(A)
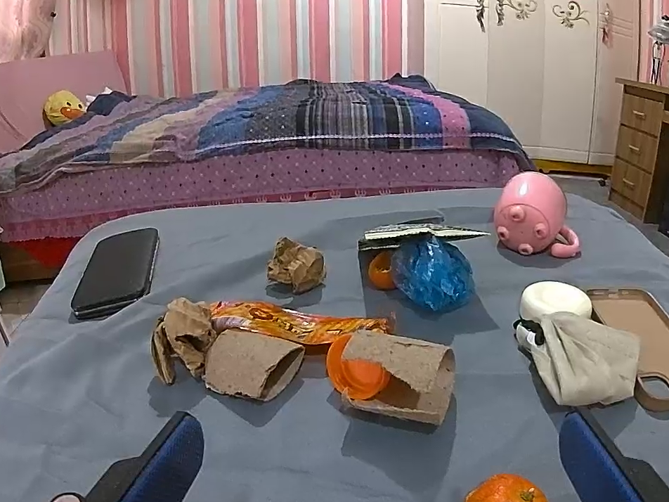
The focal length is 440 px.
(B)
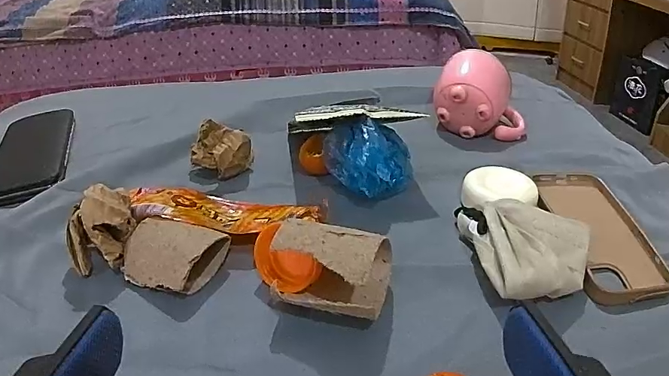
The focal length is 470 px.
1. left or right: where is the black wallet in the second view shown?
Left.
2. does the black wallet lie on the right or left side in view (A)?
Left.
